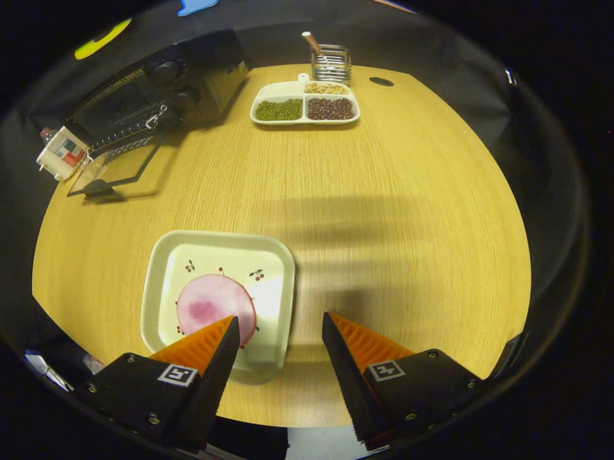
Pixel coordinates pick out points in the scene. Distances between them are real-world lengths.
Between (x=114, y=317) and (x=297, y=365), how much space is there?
0.24 meters

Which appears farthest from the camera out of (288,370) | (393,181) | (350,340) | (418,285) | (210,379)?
(393,181)

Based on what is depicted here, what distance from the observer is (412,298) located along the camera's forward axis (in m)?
0.15

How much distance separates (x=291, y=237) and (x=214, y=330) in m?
0.11

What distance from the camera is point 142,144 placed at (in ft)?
0.68

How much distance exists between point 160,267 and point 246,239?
0.323 feet

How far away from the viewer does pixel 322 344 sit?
5.61 inches

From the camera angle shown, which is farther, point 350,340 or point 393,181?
point 393,181

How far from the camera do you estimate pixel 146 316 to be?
0.14 m

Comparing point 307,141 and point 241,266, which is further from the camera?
point 307,141

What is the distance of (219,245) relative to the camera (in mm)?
175

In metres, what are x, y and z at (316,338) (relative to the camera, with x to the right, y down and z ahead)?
(0.011, 0.100, 0.145)

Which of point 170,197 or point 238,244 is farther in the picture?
point 170,197

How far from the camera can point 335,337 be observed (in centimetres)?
10.9

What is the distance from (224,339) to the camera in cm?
9.9

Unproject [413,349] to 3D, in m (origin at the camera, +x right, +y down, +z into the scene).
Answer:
(0.101, 0.117, 0.133)

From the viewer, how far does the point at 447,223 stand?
17.6 centimetres

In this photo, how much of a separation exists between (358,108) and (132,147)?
1.126 ft

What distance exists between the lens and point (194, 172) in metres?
0.22

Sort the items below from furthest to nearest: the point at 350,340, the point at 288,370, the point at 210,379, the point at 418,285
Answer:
the point at 418,285 > the point at 288,370 > the point at 350,340 > the point at 210,379

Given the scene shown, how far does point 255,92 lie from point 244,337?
16.51 inches

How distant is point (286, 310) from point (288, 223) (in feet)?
0.28

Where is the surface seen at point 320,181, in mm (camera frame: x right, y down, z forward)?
(14, -55, 201)
